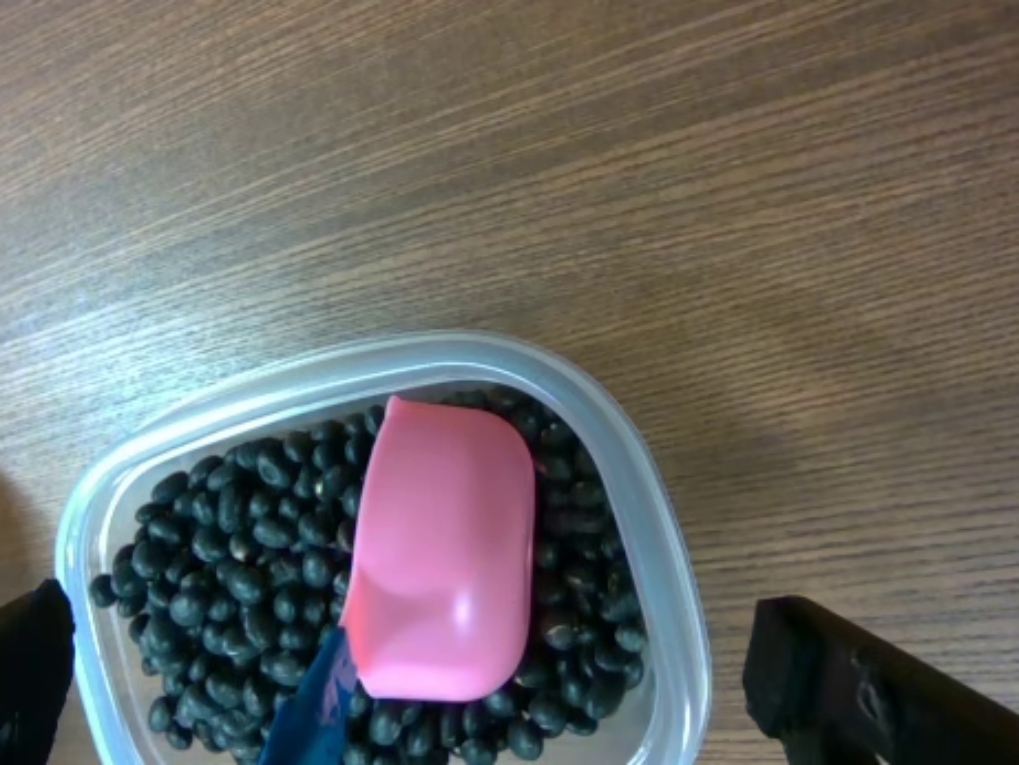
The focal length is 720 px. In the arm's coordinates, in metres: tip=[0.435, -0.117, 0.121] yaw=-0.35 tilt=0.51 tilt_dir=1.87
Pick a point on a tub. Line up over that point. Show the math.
Tub: pixel (650, 525)
Where the gripper would land: (529, 503)
Error right in the picture ≈ 0.028 m
Error up in the picture ≈ 0.001 m
Picture right, in the arm's axes = (cos(yaw), sin(yaw)) = (cos(-0.35), sin(-0.35)) = (0.939, -0.343)
Picture up, in the arm's axes = (-sin(yaw), cos(yaw)) = (0.343, 0.939)
Move = error right × picture right + error up × picture up = 0.028 × (0.939, -0.343) + 0.001 × (0.343, 0.939) = (0.027, -0.009) m
Target = tip + move = (0.435, -0.117) + (0.027, -0.009) = (0.462, -0.126) m
Distance to move = √(0.027² + (-0.009)²) = 0.028 m
Lined up before moving (within 0.02 m)? 0.028 ≥ 0.02, so no
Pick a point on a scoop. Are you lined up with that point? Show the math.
Scoop: pixel (434, 549)
Where the gripper would land: (529, 503)
Error right in the picture ≈ -0.018 m
Error up in the picture ≈ -0.007 m
Picture right, in the arm's axes = (cos(yaw), sin(yaw)) = (cos(-0.35), sin(-0.35)) = (0.939, -0.343)
Picture up, in the arm's axes = (-sin(yaw), cos(yaw)) = (0.343, 0.939)
Move = error right × picture right + error up × picture up = -0.018 × (0.939, -0.343) + (-0.007) × (0.343, 0.939) = (-0.019, 0.000) m
Target = tip + move = (0.435, -0.117) + (-0.019, 0.000) = (0.416, -0.117) m
Distance to move = √((-0.019)² + 0.000²) = 0.019 m
Lined up (within 0.02 m)? 0.019 < 0.02, so yes
